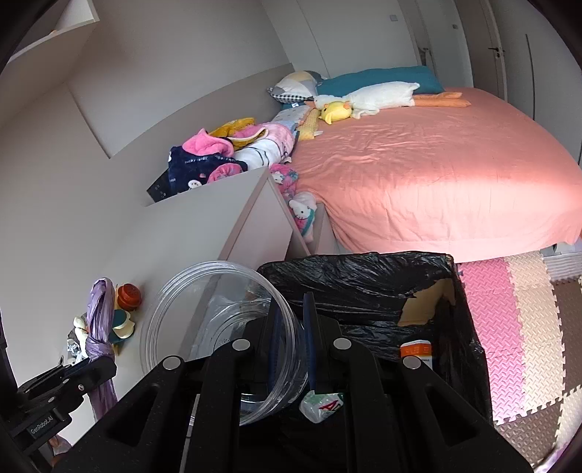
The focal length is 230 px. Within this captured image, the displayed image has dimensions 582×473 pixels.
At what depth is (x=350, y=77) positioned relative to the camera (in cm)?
148.8

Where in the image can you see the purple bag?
(99, 321)

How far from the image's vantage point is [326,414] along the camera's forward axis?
306 mm

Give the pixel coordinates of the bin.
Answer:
(366, 288)

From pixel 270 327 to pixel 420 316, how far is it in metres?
0.397

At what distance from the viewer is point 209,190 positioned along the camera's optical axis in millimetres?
484

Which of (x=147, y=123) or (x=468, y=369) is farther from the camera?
(x=147, y=123)

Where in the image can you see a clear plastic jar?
(204, 313)

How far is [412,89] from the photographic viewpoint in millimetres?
1099

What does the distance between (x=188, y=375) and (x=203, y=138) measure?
71.6cm

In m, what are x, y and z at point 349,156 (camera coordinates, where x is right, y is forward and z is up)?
(0.258, 0.932, 0.356)

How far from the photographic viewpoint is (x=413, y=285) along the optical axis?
12.02 inches

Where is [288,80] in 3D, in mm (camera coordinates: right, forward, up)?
(-25, 1604, 1340)

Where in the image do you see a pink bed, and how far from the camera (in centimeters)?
(440, 173), 66.6 centimeters

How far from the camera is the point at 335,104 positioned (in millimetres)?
1261

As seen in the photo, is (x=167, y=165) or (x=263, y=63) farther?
(x=263, y=63)

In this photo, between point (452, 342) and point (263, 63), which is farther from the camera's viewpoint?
point (263, 63)

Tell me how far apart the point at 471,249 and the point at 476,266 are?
0.148 meters

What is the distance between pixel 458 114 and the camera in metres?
0.908

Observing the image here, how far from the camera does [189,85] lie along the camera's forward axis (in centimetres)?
82.1

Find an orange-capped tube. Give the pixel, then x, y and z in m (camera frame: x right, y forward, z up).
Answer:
(415, 350), at (0.226, 0.327, -0.205)

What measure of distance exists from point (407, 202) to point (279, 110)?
1.486 m
